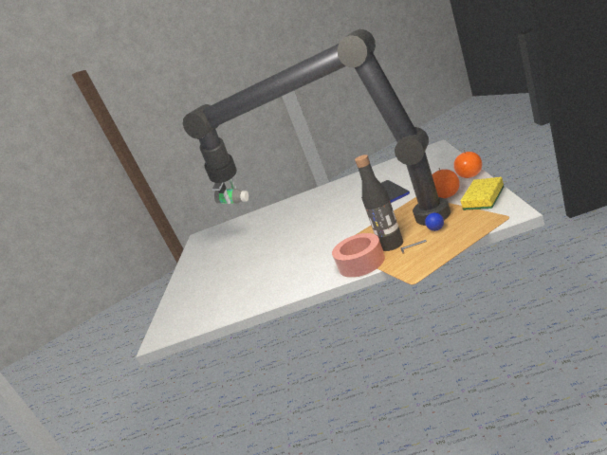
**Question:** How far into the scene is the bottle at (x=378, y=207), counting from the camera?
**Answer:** 43.1 in

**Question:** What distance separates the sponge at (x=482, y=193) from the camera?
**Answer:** 45.6 in

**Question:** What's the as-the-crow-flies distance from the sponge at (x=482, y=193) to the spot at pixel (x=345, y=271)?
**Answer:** 15.1 in

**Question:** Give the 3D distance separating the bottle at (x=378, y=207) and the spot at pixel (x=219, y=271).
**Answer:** 21.6 in

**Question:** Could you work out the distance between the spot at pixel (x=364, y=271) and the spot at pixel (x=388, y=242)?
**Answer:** 3.9 in

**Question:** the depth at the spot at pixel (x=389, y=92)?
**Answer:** 42.3 in

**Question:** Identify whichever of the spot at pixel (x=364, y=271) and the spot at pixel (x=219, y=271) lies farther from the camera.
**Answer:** The spot at pixel (x=219, y=271)

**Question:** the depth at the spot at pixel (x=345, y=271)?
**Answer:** 43.4 in

